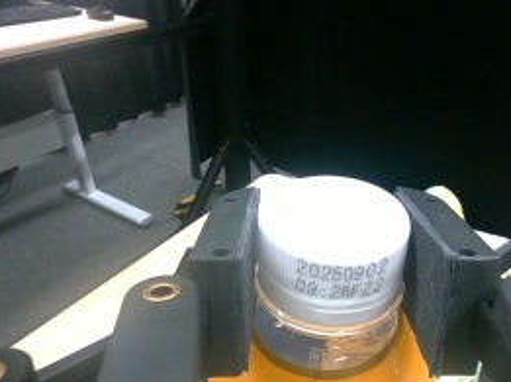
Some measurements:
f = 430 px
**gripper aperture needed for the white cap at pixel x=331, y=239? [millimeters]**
32

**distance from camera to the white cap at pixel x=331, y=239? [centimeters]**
9.1

